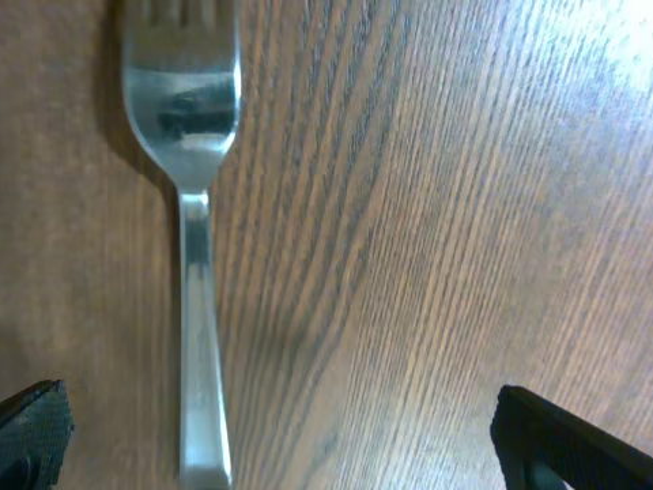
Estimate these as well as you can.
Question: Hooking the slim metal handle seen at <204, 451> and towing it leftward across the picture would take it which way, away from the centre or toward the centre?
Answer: away from the centre

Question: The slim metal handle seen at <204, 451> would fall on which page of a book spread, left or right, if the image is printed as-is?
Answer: left

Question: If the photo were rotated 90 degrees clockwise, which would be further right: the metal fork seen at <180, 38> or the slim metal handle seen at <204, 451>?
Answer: the metal fork

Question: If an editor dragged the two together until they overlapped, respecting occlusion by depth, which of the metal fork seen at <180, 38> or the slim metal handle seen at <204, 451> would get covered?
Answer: the slim metal handle

